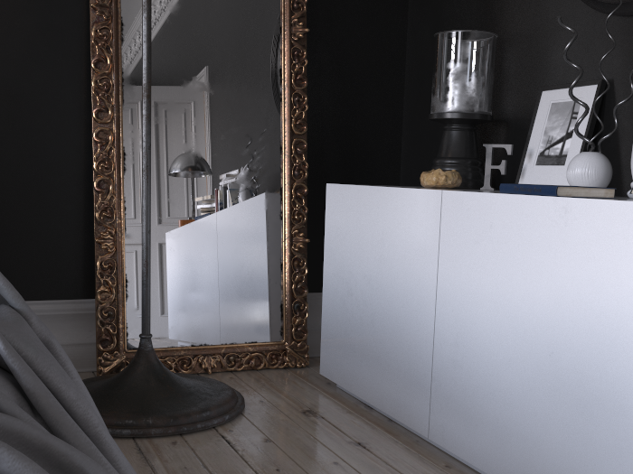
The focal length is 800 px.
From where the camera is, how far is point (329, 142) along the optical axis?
13.2ft

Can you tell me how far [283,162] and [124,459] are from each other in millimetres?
2518

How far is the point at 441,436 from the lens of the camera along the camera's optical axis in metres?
2.59

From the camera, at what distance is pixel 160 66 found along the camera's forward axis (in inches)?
141

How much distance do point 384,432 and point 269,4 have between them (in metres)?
2.05

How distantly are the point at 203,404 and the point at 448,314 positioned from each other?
3.26ft

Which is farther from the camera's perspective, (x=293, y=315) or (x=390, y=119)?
(x=390, y=119)

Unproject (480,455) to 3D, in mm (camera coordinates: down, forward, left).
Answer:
(665, 2393, -499)

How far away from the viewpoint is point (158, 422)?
276cm

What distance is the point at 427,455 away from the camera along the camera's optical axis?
2.64 metres

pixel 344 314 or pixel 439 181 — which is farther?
pixel 344 314

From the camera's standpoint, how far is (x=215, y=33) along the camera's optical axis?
12.1 ft

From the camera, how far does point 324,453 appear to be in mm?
2624

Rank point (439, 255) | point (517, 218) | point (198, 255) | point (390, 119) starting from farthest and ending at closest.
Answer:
point (390, 119), point (198, 255), point (439, 255), point (517, 218)

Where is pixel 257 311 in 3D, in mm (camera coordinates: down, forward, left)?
(348, 3744, 277)

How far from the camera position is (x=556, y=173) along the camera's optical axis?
9.62 feet

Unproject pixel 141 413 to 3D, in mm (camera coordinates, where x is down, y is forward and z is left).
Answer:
(624, 2809, 619)

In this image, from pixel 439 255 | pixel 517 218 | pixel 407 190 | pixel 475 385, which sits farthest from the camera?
pixel 407 190

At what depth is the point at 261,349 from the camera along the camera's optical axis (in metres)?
3.72

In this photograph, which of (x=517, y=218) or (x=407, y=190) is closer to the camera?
(x=517, y=218)

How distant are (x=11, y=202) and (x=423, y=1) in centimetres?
215

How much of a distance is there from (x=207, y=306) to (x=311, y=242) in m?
0.67

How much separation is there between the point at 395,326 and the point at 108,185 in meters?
1.43
